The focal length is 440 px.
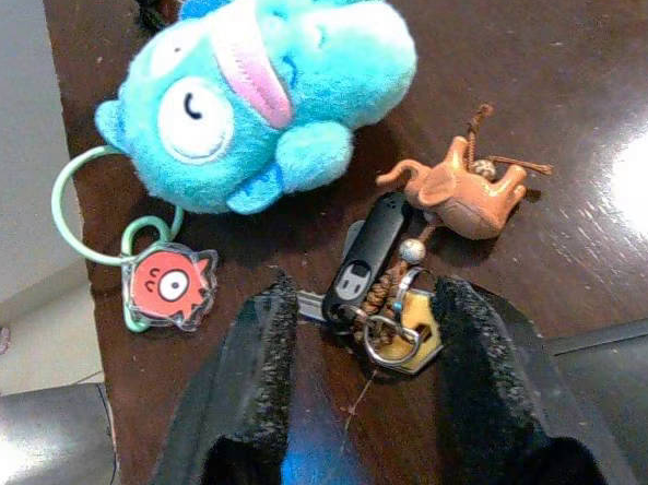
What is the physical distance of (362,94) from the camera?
129 millimetres

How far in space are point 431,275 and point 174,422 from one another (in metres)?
0.090

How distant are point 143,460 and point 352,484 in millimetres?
73

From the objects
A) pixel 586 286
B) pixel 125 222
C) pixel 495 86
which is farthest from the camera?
pixel 125 222

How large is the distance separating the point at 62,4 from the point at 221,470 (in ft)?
1.172

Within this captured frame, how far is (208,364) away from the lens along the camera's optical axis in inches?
3.09

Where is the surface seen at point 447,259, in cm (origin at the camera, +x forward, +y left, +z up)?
(13.7, -3.8, -0.5)

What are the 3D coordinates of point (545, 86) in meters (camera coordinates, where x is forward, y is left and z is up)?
(0.148, -0.075, 0.053)

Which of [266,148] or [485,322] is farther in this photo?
[266,148]

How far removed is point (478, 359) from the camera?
0.082 m

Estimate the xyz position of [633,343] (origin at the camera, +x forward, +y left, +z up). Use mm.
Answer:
(105, -74, -24)

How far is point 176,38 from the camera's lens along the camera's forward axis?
126 mm

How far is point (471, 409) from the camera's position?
8.4 cm

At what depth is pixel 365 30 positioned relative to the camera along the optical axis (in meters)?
0.125

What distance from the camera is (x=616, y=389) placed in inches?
3.91

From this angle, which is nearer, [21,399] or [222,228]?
[222,228]

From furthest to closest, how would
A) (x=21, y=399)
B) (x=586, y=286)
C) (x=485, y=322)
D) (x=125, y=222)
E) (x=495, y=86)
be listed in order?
(x=21, y=399)
(x=125, y=222)
(x=495, y=86)
(x=586, y=286)
(x=485, y=322)

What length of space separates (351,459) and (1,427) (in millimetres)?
336

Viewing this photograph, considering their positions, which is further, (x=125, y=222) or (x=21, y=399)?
(x=21, y=399)

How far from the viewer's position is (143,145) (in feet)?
0.433

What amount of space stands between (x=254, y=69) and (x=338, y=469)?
0.115m

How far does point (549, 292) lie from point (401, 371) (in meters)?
0.048

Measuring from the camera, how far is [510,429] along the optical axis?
2.70 inches
